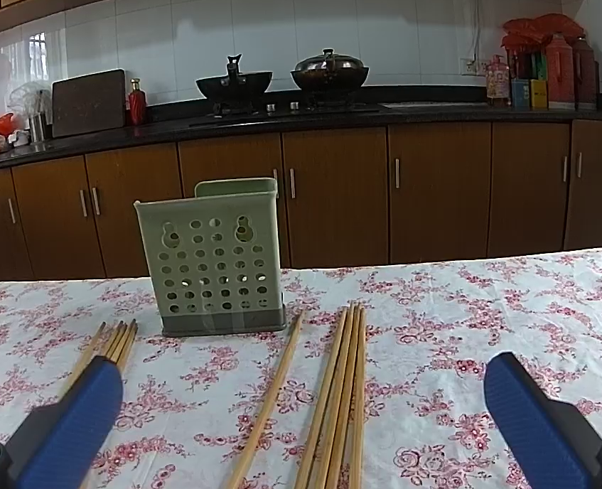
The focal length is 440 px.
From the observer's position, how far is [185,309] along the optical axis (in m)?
0.420

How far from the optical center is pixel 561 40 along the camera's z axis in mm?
1539

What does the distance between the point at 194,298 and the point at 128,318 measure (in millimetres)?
109

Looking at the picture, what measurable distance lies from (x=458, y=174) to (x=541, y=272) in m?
1.113

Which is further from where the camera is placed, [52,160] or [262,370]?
[52,160]

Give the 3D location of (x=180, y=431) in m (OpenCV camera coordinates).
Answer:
(-0.089, 0.138, 0.293)

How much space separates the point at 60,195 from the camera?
1529 mm

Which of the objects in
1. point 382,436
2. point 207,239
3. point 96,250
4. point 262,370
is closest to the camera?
point 382,436

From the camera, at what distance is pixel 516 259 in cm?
55.8

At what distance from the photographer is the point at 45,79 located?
1.903 meters

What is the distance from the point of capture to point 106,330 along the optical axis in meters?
0.437

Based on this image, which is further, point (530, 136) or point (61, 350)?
point (530, 136)

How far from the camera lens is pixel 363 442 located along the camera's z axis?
0.277 meters

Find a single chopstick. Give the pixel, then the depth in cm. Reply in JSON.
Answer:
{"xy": [261, 418], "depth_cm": 29.7}

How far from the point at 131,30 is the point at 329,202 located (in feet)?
4.355

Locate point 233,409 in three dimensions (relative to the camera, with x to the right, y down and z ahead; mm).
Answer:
(-52, 127, 318)

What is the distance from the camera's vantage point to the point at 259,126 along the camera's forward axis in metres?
1.479

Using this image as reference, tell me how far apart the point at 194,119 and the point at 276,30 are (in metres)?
0.590

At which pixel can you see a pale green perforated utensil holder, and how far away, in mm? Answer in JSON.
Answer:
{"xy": [210, 265], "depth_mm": 403}
